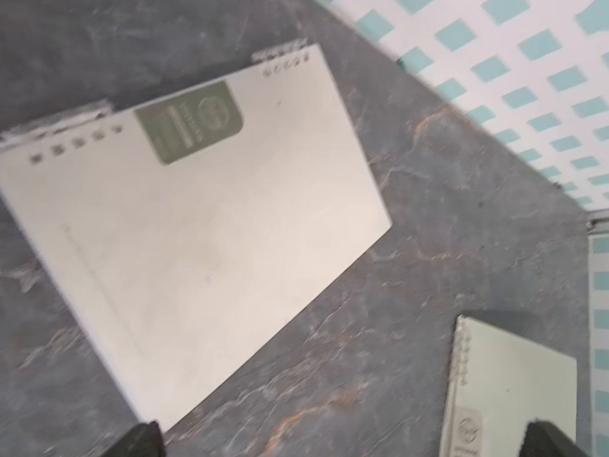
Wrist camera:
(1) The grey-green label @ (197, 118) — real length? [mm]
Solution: 59 mm.
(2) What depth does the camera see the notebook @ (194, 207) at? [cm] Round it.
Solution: 23 cm.
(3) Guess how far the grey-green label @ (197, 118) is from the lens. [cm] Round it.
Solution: 24 cm.
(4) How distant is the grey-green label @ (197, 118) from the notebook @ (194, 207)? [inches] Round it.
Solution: 2 in.
